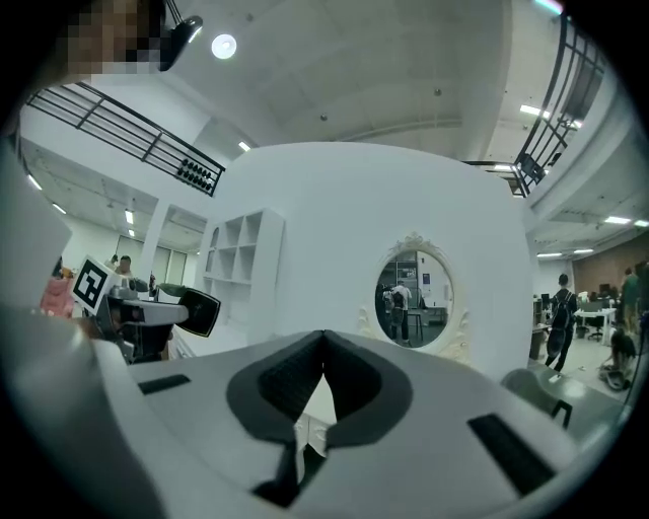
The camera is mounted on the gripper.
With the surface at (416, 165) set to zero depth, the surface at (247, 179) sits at 112 centimeters.
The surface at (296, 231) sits 133 centimeters from the camera.
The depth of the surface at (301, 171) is 152 centimeters.
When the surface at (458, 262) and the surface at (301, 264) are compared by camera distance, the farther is the surface at (301, 264).
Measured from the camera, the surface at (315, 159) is 147 centimeters away.
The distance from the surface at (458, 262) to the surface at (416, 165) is 77 centimeters.
